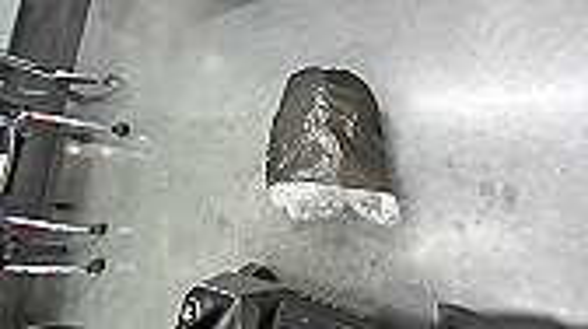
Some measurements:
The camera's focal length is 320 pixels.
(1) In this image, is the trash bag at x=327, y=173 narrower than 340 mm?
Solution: Yes
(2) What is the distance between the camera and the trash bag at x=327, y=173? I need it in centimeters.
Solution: 65.1 cm
